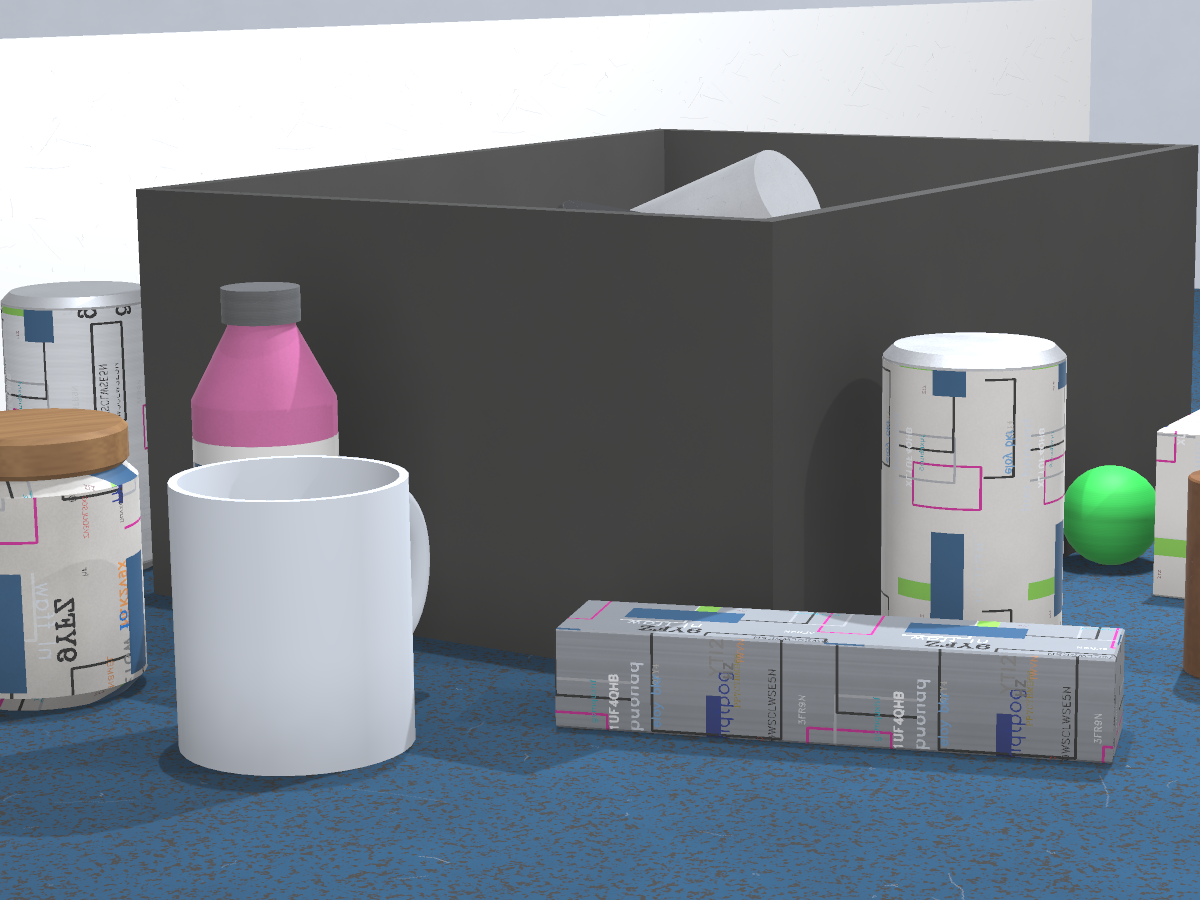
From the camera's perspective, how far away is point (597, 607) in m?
0.94

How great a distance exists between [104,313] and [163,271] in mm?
54

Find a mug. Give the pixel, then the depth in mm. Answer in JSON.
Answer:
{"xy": [295, 612], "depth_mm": 862}

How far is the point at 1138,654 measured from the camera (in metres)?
1.01

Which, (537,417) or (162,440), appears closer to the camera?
(537,417)

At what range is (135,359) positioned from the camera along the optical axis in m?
1.15

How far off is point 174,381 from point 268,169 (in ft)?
1.58

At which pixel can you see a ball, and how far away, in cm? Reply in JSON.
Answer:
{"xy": [1110, 515], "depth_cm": 113.0}

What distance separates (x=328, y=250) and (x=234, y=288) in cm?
5.0

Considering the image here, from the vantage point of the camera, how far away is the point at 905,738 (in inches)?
35.02

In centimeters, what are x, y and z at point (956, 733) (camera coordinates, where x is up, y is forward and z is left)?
(-9.4, 88.4, -11.8)

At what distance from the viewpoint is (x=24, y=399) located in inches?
44.91

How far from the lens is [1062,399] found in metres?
0.95

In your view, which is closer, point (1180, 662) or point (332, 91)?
point (1180, 662)

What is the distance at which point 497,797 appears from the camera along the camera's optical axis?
84.7 cm

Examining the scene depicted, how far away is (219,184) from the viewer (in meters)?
1.12

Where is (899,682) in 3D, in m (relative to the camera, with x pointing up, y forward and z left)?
(-0.077, 0.886, -0.099)

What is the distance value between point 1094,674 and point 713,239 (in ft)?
0.67

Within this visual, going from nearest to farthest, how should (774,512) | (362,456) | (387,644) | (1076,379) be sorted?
(387,644)
(774,512)
(362,456)
(1076,379)
